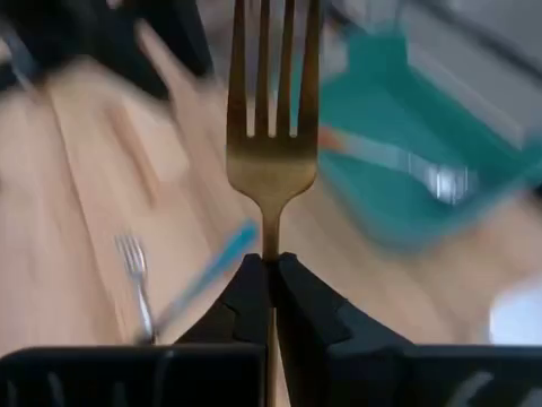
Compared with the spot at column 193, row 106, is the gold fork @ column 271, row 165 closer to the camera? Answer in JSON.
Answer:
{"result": true}
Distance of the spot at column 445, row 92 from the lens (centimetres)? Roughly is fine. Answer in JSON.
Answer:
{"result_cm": 34}
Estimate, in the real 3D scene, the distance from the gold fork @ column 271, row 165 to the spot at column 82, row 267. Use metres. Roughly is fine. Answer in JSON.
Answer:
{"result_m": 0.33}
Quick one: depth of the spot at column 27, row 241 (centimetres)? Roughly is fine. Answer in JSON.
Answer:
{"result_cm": 39}
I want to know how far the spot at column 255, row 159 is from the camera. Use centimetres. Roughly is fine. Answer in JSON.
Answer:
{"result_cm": 11}
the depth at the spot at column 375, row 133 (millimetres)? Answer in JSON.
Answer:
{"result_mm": 390}
